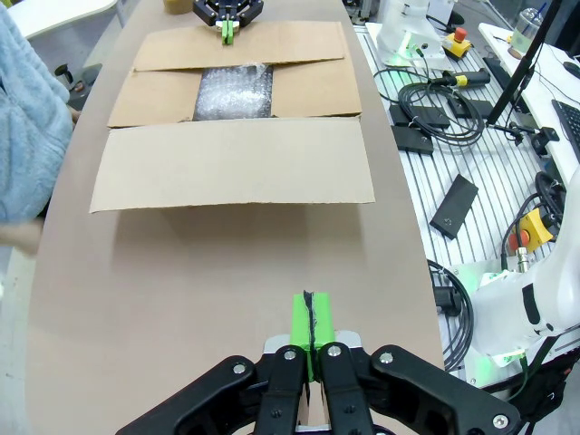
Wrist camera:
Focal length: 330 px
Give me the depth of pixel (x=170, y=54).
approx. 18.6 inches
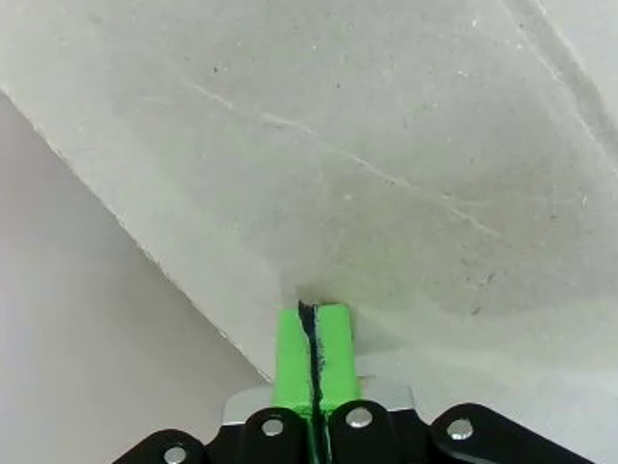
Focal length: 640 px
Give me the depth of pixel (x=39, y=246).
approx. 7.9 inches
